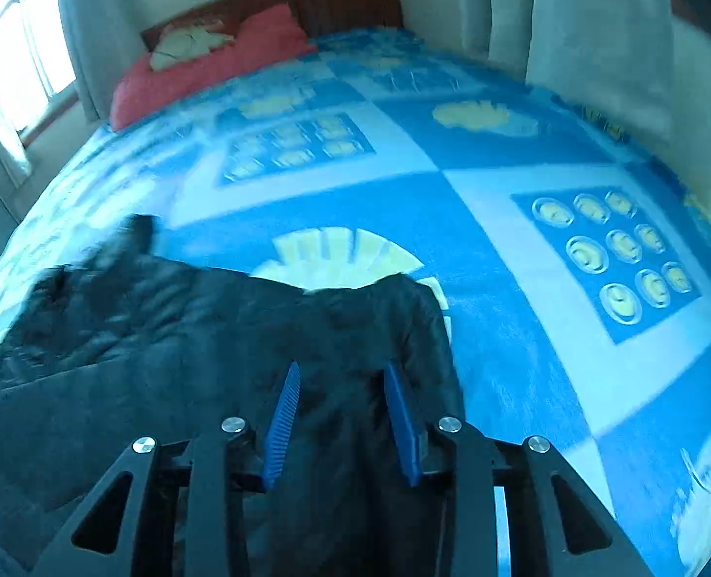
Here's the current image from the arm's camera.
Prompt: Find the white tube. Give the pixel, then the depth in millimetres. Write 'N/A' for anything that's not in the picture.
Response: N/A

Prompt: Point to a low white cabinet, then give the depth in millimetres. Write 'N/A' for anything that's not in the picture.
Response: N/A

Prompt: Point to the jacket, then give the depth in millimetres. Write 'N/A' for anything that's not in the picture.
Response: (145, 331), 153 mm

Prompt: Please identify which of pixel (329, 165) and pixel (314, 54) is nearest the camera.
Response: pixel (329, 165)

